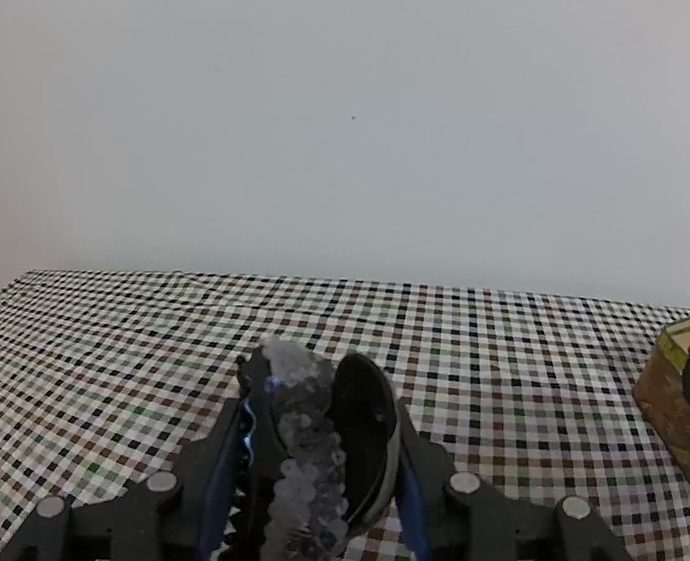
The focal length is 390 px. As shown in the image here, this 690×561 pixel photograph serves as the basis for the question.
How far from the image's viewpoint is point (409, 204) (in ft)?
1.137

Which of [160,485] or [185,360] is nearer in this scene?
[160,485]

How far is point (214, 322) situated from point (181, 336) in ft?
0.107

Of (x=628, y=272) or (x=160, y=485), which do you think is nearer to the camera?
(x=160, y=485)

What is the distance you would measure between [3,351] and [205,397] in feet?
0.874

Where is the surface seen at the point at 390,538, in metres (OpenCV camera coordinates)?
(0.025, 0.129, 0.162)

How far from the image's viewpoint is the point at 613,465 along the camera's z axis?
0.600 feet

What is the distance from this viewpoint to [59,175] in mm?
372

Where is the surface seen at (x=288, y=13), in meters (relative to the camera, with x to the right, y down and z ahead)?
(-0.043, -0.230, 0.270)

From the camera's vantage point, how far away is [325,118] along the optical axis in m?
0.317

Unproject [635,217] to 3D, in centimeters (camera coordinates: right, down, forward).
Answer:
(29.6, -7.0, 30.7)

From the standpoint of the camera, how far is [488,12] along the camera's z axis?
24.6 cm

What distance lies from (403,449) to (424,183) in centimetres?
28.1

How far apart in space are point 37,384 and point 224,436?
0.290 meters

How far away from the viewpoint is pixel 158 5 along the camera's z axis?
268 millimetres

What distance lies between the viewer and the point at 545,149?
297 mm

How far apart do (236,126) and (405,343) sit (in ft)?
0.802

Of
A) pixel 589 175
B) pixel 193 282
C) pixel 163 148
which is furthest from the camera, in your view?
pixel 193 282

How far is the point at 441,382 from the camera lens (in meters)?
0.264

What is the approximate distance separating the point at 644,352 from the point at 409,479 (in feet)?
1.081

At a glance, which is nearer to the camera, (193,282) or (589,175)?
(589,175)

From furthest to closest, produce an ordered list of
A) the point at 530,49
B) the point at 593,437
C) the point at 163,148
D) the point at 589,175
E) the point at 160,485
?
the point at 163,148
the point at 589,175
the point at 530,49
the point at 593,437
the point at 160,485

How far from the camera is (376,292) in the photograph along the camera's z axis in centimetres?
37.5
